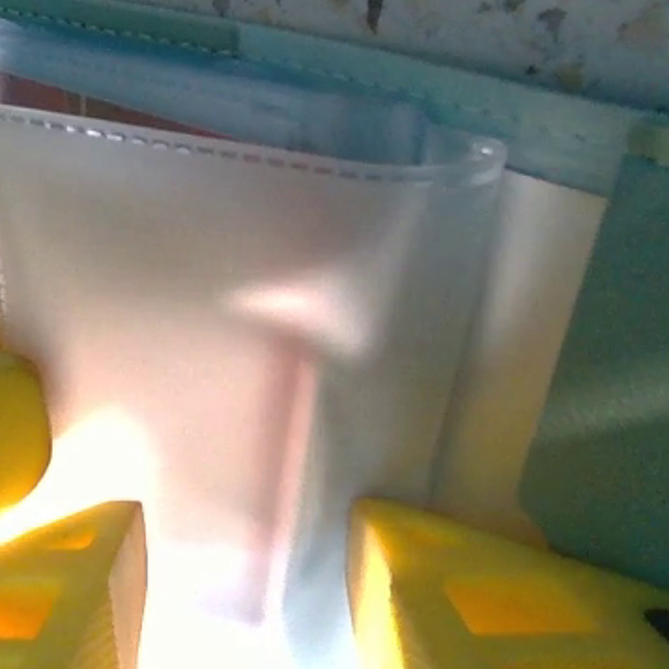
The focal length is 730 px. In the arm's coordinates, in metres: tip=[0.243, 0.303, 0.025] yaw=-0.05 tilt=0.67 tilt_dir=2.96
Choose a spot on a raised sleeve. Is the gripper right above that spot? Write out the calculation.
Raised sleeve: pixel (232, 296)
Going straight down, the gripper lands at: (259, 524)
Offset right in the image ≈ -0.003 m
Offset up in the image ≈ 0.033 m
Image right, in the arm's axes = (cos(yaw), sin(yaw)) = (cos(-0.05), sin(-0.05)) = (0.999, -0.050)
Image up, in the arm's axes = (-sin(yaw), cos(yaw)) = (0.050, 0.999)
Move = offset right * image right + offset up * image up = -0.003 * (0.999, -0.050) + 0.033 * (0.050, 0.999) = (-0.001, 0.033) m
Goal = tip + move = (0.243, 0.303) + (-0.001, 0.033) = (0.242, 0.336) m
Length of the move = sqrt((-0.001)^2 + 0.033^2) = 0.033 m
Lined up (within 0.02 m)? 0.033 >= 0.02, so no
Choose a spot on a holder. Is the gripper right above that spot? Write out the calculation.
Holder: pixel (643, 314)
Going straight down, the gripper lands at: (259, 524)
Offset right in the image ≈ 0.037 m
Offset up in the image ≈ 0.039 m
Image right, in the arm's axes = (cos(yaw), sin(yaw)) = (cos(-0.05), sin(-0.05)) = (0.999, -0.050)
Image up, in the arm's axes = (-sin(yaw), cos(yaw)) = (0.050, 0.999)
Move = offset right * image right + offset up * image up = 0.037 * (0.999, -0.050) + 0.039 * (0.050, 0.999) = (0.039, 0.037) m
Goal = tip + move = (0.243, 0.303) + (0.039, 0.037) = (0.282, 0.340) m
Length of the move = sqrt(0.039^2 + 0.037^2) = 0.054 m
Lined up (within 0.02 m)? 0.054 >= 0.02, so no
